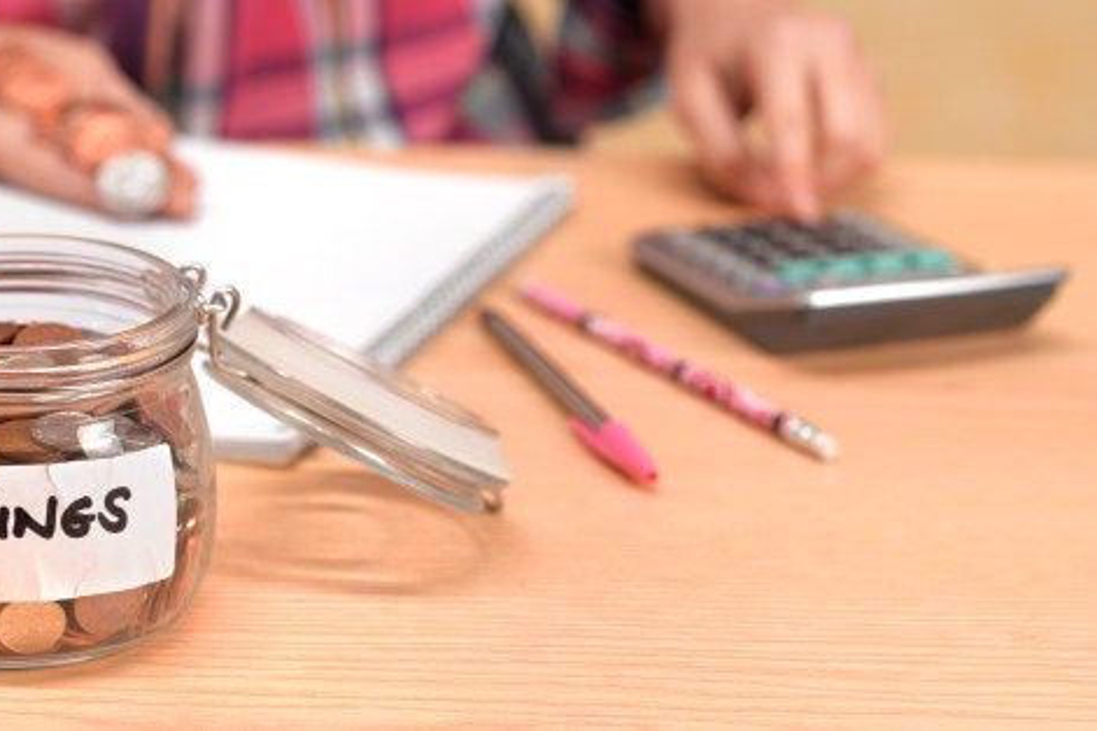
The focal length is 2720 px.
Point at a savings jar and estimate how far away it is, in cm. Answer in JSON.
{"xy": [57, 438], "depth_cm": 66.8}
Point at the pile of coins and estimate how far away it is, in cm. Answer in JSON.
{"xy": [15, 448], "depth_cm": 66.6}
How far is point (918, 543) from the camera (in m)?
0.774
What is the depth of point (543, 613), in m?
0.726
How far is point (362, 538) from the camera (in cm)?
76.6
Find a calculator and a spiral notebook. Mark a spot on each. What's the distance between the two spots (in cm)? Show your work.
Calculator: pixel (839, 282), depth ≈ 92.4 cm
Spiral notebook: pixel (243, 238), depth ≈ 100.1 cm
Difference across the image ≈ 20.7 cm
Depth difference = 100.1 − 92.4 = 7.7 cm
Distance = √(difference across the image² + depth difference²) = √(20.7² + 7.7²) = 22.1 cm
